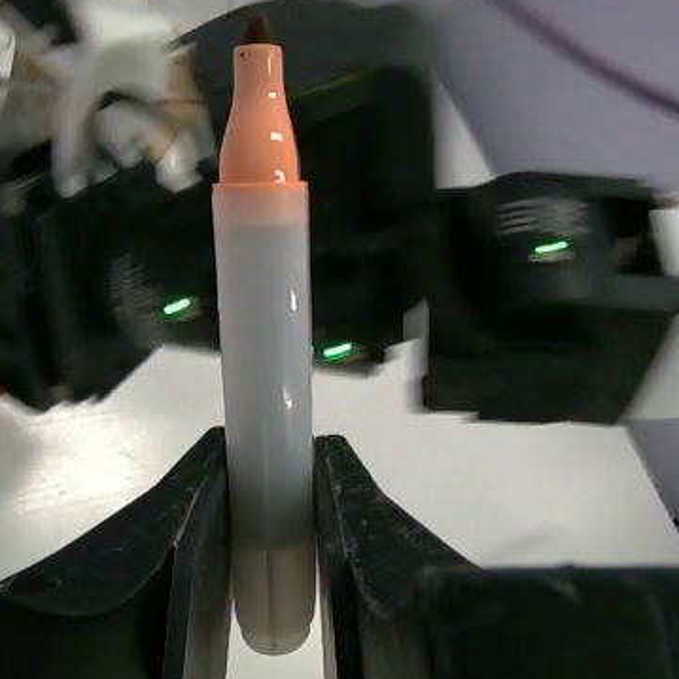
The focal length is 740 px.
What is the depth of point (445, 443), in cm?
57.3
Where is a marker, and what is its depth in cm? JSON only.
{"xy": [260, 197], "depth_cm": 10.5}
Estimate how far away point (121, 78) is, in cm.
24.2
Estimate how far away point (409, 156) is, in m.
0.197
